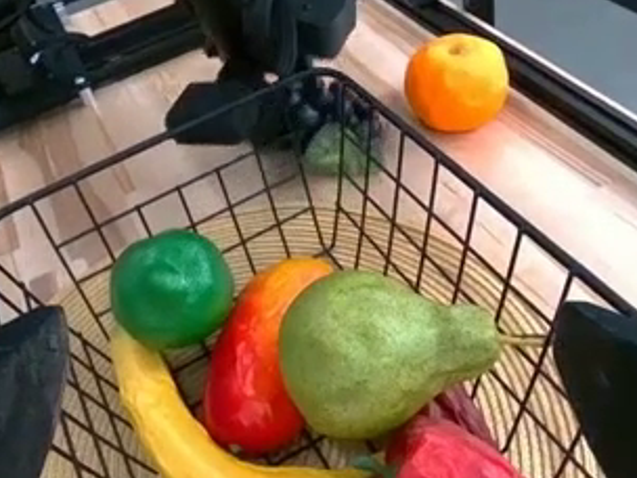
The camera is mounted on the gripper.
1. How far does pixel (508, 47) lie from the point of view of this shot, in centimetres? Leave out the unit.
57.2
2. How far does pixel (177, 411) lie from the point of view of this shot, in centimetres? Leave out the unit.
35.4
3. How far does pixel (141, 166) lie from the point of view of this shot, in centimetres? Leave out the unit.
56.3
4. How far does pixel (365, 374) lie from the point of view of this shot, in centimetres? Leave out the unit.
29.5
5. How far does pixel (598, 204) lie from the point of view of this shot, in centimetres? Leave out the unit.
46.4
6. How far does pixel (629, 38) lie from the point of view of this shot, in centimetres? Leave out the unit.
208.4
